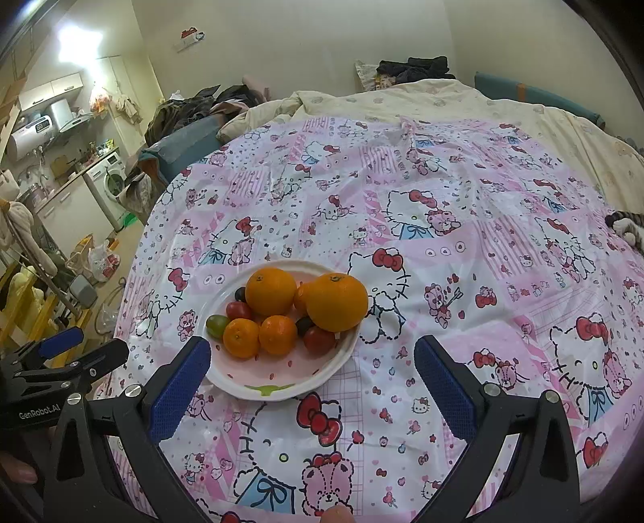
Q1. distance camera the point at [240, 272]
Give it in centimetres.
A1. 33.8 centimetres

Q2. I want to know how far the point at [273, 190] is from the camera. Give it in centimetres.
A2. 53.7 centimetres

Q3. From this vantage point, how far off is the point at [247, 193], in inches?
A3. 21.3 inches

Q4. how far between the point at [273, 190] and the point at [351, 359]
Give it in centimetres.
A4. 42.0 centimetres

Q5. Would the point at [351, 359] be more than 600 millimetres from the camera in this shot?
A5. nope

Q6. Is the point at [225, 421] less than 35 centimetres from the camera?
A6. yep

